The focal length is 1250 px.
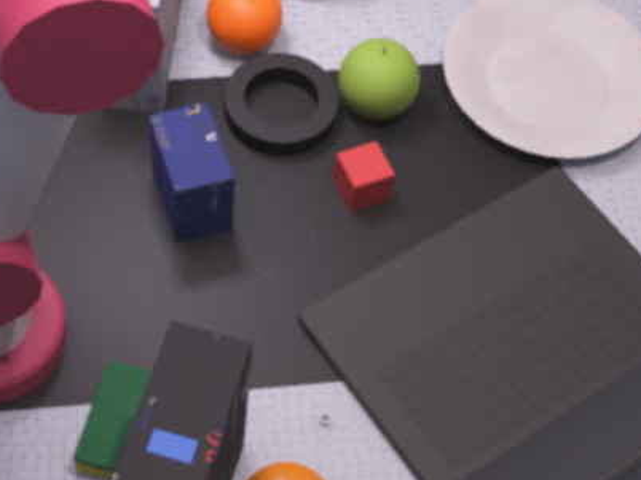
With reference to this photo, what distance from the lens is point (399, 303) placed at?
3.804ft

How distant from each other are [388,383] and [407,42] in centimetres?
41.4

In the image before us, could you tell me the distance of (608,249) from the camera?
1.211 m

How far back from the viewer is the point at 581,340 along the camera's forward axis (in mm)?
1154

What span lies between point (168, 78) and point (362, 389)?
15.70 inches

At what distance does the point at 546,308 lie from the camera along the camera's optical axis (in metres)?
1.169

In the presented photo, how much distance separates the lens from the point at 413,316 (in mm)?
1153

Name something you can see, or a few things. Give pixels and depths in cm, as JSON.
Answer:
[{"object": "plate", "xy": [552, 72], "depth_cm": 133.6}, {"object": "block", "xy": [364, 176], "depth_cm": 119.6}, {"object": "box", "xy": [177, 466], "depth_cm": 86.7}]

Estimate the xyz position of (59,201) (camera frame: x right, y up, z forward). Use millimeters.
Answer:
(-252, 37, 1202)

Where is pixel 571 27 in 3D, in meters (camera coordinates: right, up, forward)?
(0.271, 0.229, 1.366)

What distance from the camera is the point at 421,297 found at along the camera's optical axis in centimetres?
116.5

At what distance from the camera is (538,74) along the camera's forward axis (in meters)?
1.333

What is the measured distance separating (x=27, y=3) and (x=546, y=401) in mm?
605

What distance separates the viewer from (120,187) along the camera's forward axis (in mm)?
1217
